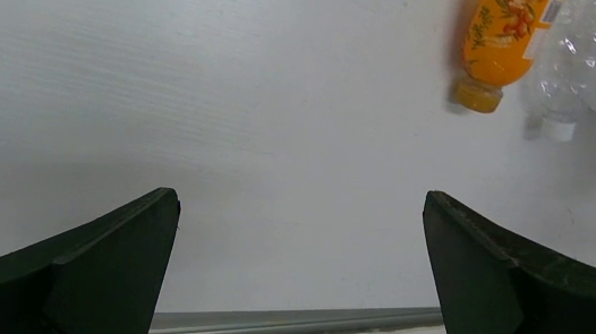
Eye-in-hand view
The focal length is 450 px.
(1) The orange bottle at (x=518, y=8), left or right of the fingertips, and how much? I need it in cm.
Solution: 16.5 cm to the right, approximately.
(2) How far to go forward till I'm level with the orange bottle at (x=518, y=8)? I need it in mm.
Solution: Roughly 226 mm ahead of the tips.
